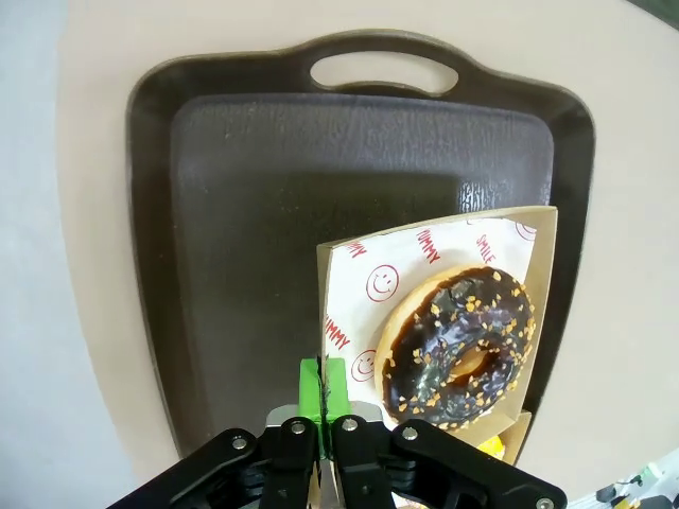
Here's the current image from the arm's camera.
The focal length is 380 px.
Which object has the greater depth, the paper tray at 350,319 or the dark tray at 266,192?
dark tray

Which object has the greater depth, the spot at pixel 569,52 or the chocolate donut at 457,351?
spot at pixel 569,52

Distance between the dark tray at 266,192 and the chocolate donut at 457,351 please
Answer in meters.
0.140

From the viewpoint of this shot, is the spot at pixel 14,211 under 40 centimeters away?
Yes.

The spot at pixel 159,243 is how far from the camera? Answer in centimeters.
21.5

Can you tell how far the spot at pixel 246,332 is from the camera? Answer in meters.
0.248

